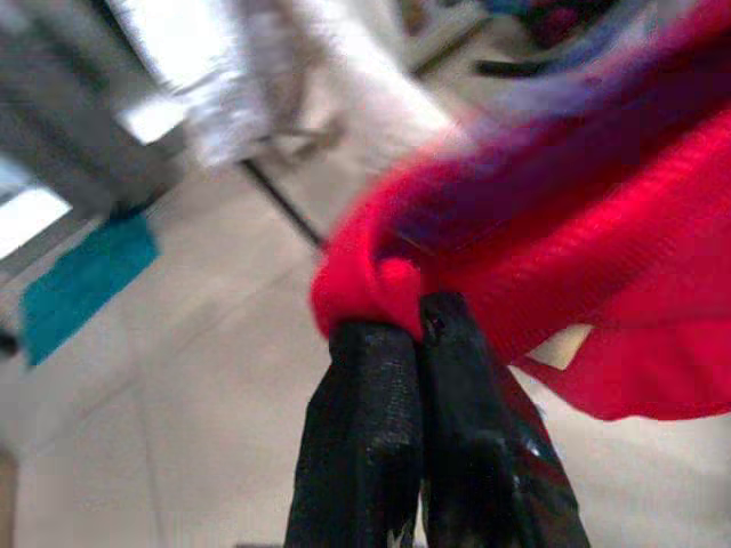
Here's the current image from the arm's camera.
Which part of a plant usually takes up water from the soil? The roots
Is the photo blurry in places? Yes, much of the photo is blurry.
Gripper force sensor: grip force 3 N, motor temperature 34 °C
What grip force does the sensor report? 3 N
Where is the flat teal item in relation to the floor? The flat teal item is lying on the floor.
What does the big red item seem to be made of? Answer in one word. Fabric
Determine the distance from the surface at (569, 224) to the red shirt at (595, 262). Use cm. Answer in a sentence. A straight line from the surface at (569, 224) to the red shirt at (595, 262) would be 0.8 cm long.
